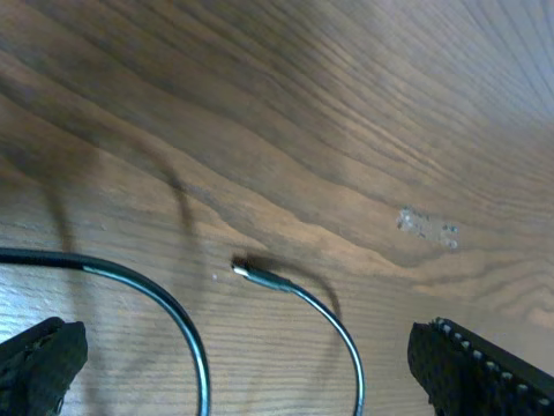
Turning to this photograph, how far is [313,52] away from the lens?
191 millimetres

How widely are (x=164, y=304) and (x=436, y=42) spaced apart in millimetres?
230

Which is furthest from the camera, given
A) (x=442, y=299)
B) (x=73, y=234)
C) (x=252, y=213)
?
(x=442, y=299)

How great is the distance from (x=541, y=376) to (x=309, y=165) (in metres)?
0.146

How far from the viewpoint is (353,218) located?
0.230m

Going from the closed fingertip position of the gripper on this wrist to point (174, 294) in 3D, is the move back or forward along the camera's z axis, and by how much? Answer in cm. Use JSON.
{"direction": "forward", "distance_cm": 7.3}

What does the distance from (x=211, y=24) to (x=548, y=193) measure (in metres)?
0.391

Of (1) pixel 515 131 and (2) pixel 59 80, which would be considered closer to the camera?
(2) pixel 59 80

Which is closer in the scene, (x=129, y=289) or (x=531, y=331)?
(x=129, y=289)

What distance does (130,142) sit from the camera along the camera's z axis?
0.476ft

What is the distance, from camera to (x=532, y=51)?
326 millimetres

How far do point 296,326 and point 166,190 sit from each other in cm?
11.3

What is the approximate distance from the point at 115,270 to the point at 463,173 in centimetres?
25.9

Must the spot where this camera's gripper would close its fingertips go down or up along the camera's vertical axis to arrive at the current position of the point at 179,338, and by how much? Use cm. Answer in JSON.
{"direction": "down", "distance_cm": 2.7}

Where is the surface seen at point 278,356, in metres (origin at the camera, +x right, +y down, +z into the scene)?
(0.001, 0.084, 0.213)

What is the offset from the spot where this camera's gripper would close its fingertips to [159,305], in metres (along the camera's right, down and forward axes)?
(-0.045, 0.010, 0.070)

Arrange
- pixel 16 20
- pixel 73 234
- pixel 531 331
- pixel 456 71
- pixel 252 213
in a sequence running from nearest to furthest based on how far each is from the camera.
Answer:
pixel 16 20 → pixel 73 234 → pixel 252 213 → pixel 456 71 → pixel 531 331

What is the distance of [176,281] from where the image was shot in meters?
0.167

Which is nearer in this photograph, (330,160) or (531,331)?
(330,160)

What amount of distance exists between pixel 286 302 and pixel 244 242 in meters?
0.048

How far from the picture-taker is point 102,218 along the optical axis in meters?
0.144

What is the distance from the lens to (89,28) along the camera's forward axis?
0.130 metres

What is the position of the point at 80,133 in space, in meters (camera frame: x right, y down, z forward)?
(-0.073, -0.028, 0.134)

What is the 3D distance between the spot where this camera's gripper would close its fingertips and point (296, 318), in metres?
0.126

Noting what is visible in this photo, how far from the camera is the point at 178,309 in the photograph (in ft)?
0.553

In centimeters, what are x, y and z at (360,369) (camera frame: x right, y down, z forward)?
(5.3, 10.3, 24.2)

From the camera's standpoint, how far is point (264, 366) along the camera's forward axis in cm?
20.9
